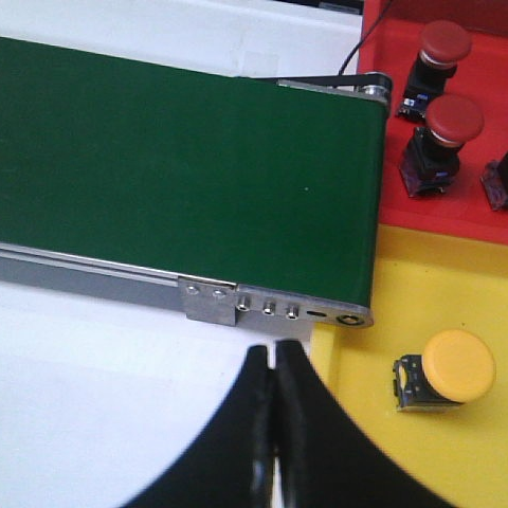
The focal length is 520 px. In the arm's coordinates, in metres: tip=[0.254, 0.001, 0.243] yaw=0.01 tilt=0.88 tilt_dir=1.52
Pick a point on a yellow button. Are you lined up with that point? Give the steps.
Yellow button: pixel (457, 362)
Spot straight below the gripper: (255, 484)
Offset right in the image ≈ 0.101 m
Offset up in the image ≈ 0.049 m
Image right, in the arm's axes = (cos(yaw), sin(yaw)) = (cos(0.01), sin(0.01)) = (1.000, 0.010)
Image up, in the arm's axes = (-sin(yaw), cos(yaw)) = (-0.010, 1.000)
Move = offset right · image right + offset up · image up = 0.101 · (1.000, 0.010) + 0.049 · (-0.010, 1.000) = (0.101, 0.050) m
New position = tip + move = (0.254, 0.001) + (0.101, 0.050) = (0.355, 0.051) m
Distance to move = √(0.101² + 0.050²) = 0.113 m
Lined up (within 0.02 m)? 0.113 ≥ 0.02, so no
